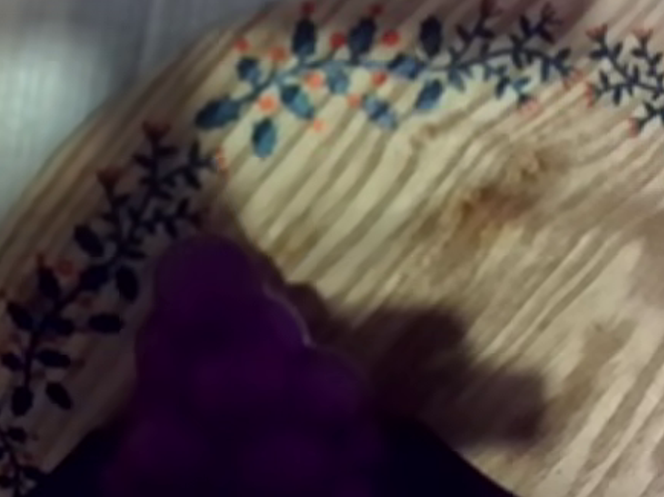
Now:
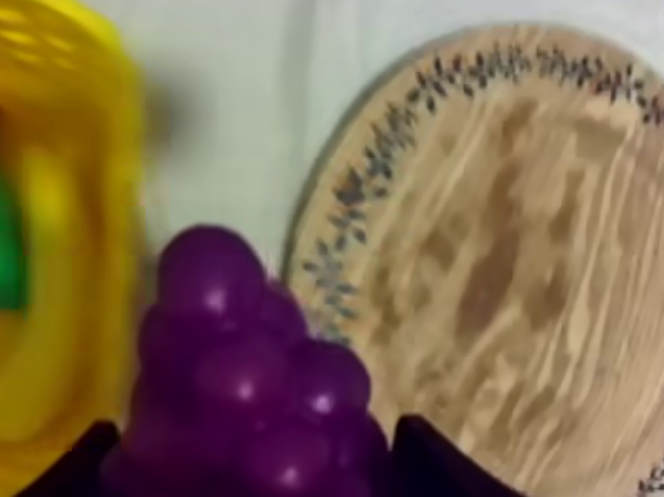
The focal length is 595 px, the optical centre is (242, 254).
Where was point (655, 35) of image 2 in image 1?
out of view
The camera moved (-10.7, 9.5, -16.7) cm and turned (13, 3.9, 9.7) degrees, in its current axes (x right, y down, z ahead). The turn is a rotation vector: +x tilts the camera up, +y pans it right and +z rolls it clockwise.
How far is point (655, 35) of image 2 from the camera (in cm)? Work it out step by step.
In image 1: out of view, so can't triangulate
Depth ≈ 29.9 cm
